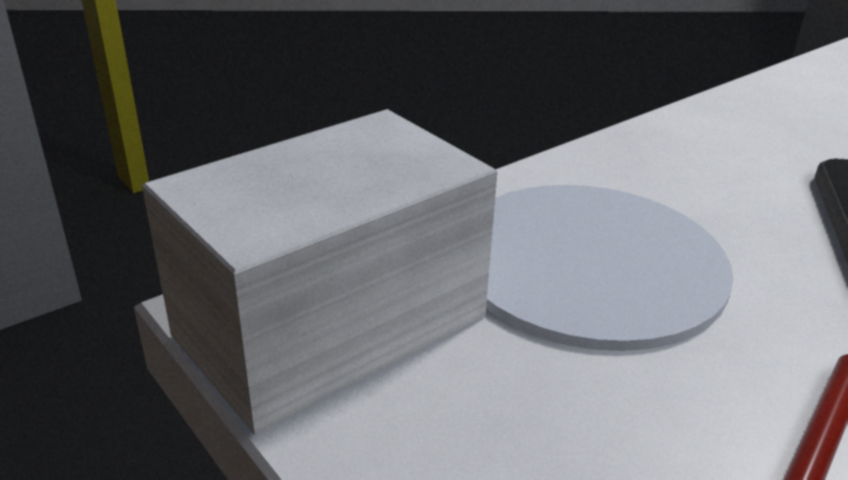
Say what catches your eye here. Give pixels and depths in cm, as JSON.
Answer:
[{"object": "coaster", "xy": [603, 269], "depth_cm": 26.8}]

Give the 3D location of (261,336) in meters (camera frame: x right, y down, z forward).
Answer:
(-0.039, 0.023, 0.194)

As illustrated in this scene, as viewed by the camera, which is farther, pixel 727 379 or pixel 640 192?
pixel 640 192

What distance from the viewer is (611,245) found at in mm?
281

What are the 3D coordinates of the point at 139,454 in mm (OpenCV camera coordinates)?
(-452, 341, 1284)

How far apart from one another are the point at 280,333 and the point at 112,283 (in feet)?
5.20

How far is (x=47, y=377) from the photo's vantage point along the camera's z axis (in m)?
1.43

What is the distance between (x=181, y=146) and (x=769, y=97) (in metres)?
1.97

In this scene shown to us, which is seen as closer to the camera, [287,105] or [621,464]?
[621,464]

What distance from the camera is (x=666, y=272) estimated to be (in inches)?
10.54

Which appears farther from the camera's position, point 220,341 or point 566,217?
point 566,217

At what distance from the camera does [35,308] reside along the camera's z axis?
155.0 cm

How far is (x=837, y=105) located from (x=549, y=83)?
2269 mm

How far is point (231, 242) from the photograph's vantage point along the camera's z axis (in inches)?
7.46

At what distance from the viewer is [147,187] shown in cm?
21.1

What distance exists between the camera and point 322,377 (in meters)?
0.21

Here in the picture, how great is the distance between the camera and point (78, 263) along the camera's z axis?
1.72 m
